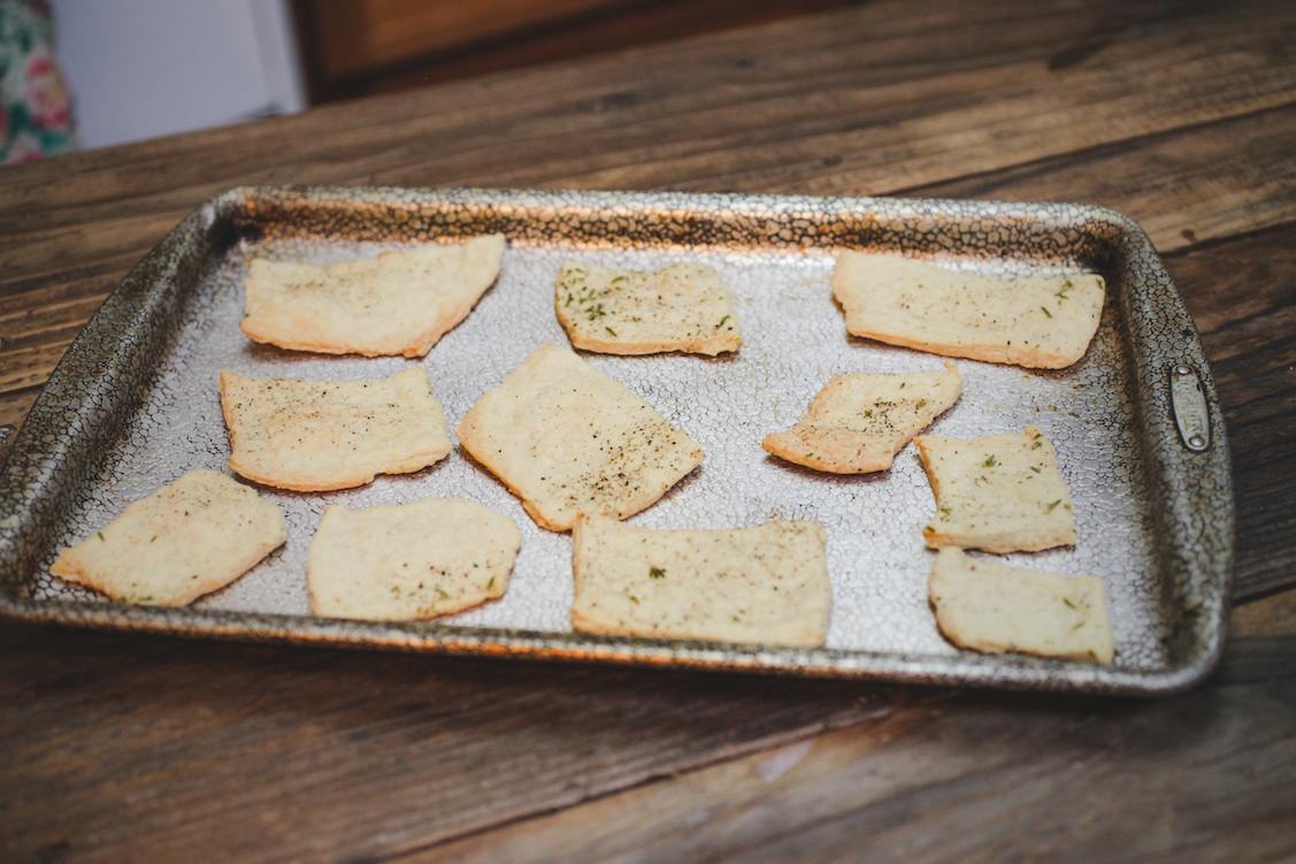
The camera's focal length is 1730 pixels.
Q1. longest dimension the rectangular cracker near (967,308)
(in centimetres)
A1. 9.2 centimeters

